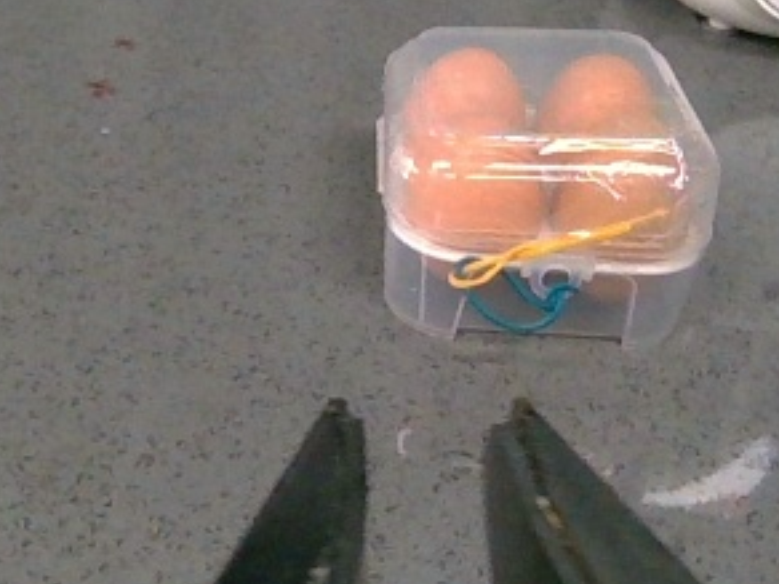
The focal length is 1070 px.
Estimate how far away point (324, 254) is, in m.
0.367
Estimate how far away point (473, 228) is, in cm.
31.5
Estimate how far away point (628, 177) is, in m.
0.309
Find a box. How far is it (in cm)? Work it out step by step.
Position in the image: (545, 156)
Edge pixels: (378, 182), (717, 188)
Size in pixels = √((717 − 378)² + (188 − 182)²) = 339 px
Physical size ≈ 10.0 cm
Distance from the camera = focal length × physical size / size in pixels = 1070 × 10.0 / 339 = 31.6 cm
